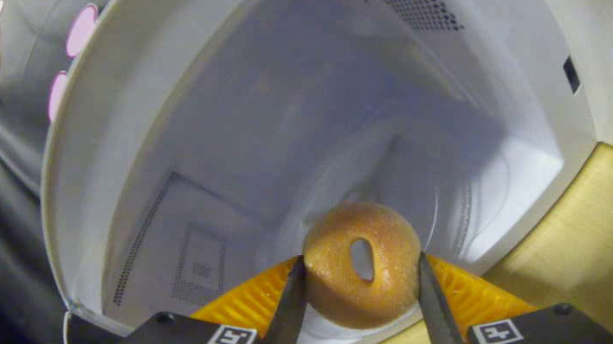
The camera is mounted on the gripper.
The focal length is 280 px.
What's the range from the camera to point x=381, y=312? Use a full sentence. -> The distance between the lens and point x=381, y=312 is 110 mm.
Judging by depth only, is point x=317, y=272 nearer to the viewer than point x=235, y=295? -> no
Which object, point x=445, y=247 or point x=444, y=291, has more distance to the camera? Use a full sentence. -> Of point x=445, y=247 and point x=444, y=291, the one with the larger depth is point x=445, y=247.
From this vantage point, how far off is point x=302, y=221? Use a full sentence. -> The photo places point x=302, y=221 at a depth of 308 mm.
distance camera point x=320, y=305
Use a full sentence. -> Point x=320, y=305 appears at a camera distance of 123 mm.
Between point x=320, y=305 and point x=302, y=221, how far is it? Use a full sentence. -> The segment joining point x=302, y=221 and point x=320, y=305 has a length of 185 mm.
